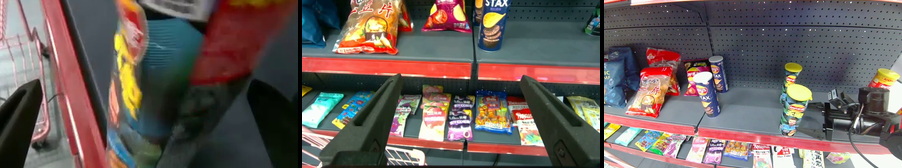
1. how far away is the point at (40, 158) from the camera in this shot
approximately 1151 millimeters
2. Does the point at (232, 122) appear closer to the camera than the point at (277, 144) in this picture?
no
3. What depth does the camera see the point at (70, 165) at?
approximately 1119 millimeters
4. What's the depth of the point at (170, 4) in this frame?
approximately 71 millimeters
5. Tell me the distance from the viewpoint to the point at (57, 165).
approximately 1127 millimeters
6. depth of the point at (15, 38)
approximately 1432 millimeters
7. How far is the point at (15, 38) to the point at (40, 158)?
approximately 693 millimeters
